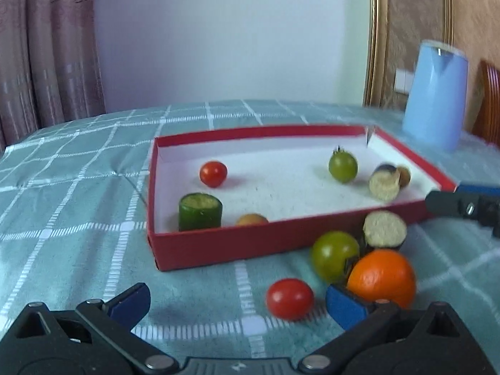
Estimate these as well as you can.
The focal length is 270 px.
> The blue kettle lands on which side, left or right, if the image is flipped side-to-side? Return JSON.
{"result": "left"}
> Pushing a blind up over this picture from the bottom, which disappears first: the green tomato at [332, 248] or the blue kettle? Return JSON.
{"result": "the green tomato"}
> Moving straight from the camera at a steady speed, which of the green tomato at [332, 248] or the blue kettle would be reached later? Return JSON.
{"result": "the blue kettle"}
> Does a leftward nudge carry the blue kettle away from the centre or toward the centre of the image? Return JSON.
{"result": "toward the centre"}
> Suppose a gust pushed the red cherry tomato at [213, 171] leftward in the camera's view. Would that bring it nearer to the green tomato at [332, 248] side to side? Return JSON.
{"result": "no"}
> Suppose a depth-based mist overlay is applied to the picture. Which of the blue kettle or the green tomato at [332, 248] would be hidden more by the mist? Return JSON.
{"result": "the blue kettle"}
